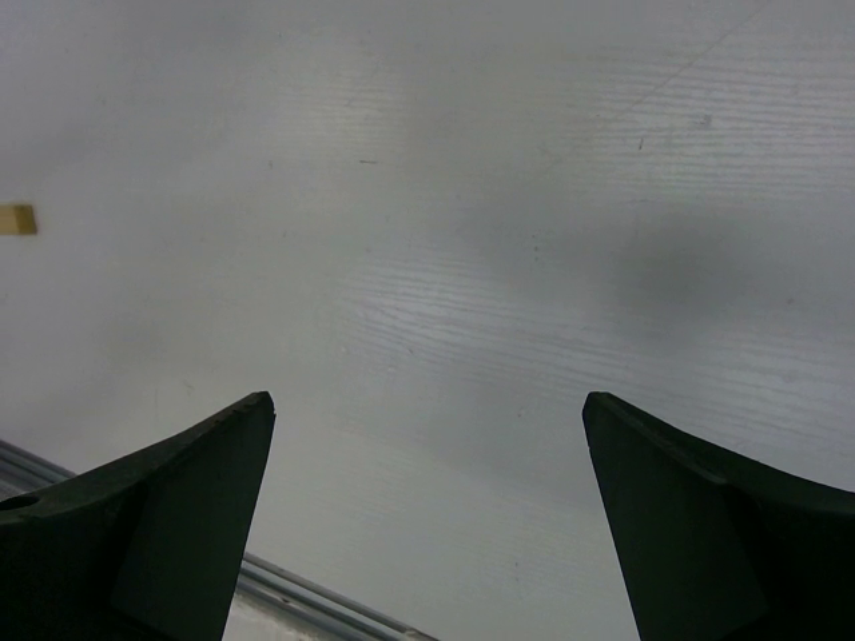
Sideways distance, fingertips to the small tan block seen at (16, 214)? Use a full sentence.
The lateral offset of the small tan block seen at (16, 214) from the gripper fingertips is 11.9 inches to the left.
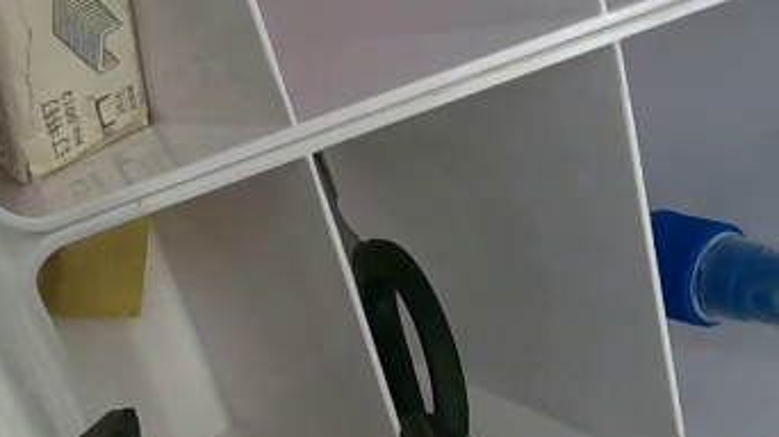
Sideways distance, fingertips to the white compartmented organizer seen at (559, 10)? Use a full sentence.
The lateral offset of the white compartmented organizer seen at (559, 10) from the gripper fingertips is 2.0 inches to the right.
